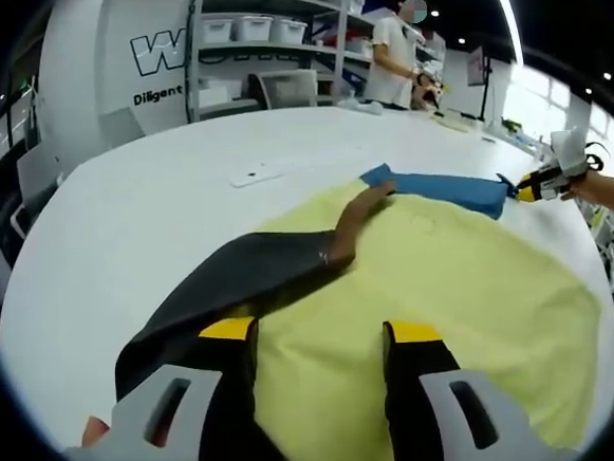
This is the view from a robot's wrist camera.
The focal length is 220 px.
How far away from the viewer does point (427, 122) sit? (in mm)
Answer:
Approximately 903mm
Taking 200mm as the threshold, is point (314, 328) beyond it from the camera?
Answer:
No
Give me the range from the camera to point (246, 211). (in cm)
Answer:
Approximately 21.8cm
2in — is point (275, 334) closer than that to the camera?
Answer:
No
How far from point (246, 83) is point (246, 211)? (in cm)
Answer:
Approximately 249.7cm
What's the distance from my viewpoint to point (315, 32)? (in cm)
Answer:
Approximately 205.4cm
